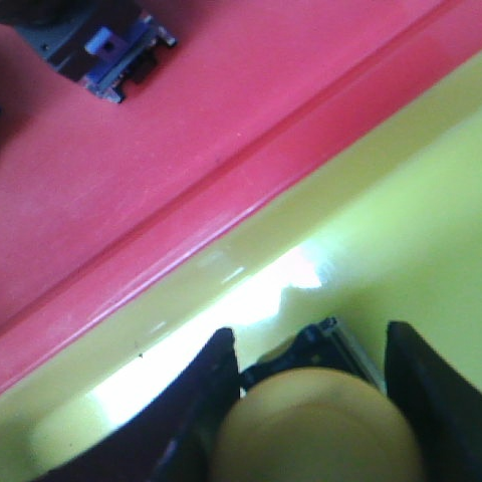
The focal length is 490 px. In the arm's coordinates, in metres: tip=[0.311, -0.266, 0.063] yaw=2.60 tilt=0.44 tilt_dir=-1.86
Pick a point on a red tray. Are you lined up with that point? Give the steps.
Red tray: at (108, 193)
Spot straight below the gripper: (320, 365)
Offset right in the image ≈ -0.077 m
Offset up in the image ≈ 0.050 m
Image right, in the arm's axes = (cos(yaw), sin(yaw)) = (cos(2.60), sin(2.60)) = (-0.857, 0.516)
Image up, in the arm's axes = (-sin(yaw), cos(yaw)) = (-0.516, -0.857)
Move = offset right × image right + offset up × image up = -0.077 × (-0.857, 0.516) + 0.050 × (-0.516, -0.857) = (0.040, -0.083) m
Goal = tip + move = (0.311, -0.266) + (0.040, -0.083) = (0.351, -0.349) m
Length of the move = √(0.040² + (-0.083)²) = 0.092 m
Lined up (within 0.02 m)? 0.092 ≥ 0.02, so no
